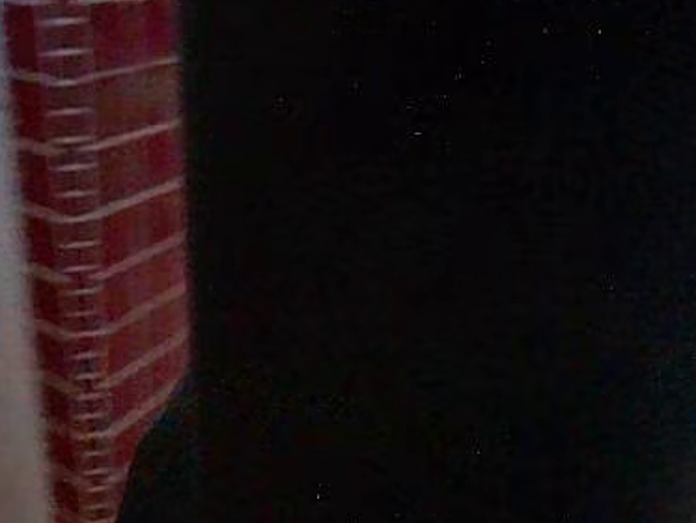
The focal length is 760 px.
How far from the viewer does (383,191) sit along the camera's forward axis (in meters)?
0.05

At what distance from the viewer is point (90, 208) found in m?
0.48

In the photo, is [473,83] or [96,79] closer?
[473,83]

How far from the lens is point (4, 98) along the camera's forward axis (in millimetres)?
470

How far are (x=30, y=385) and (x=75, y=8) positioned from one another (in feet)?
1.04

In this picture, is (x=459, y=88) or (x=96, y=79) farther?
(x=96, y=79)

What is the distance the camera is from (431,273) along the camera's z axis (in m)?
0.05

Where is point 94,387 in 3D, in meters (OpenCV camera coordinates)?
(-0.187, 0.093, 0.547)

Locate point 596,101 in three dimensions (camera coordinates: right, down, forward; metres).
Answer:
(0.016, -0.010, 0.049)

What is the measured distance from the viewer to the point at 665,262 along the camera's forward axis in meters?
0.05

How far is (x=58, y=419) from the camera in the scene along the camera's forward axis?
22.50 inches

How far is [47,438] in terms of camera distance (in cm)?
59.2

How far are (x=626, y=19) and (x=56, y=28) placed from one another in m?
0.44

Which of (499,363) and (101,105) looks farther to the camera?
(101,105)

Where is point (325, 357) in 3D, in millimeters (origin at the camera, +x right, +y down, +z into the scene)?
(-2, 7, 56)

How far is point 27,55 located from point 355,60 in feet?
1.47

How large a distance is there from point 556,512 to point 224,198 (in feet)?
0.12

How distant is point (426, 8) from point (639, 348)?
0.03m

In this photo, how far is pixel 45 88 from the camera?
0.45 m

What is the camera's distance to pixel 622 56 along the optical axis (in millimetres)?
48
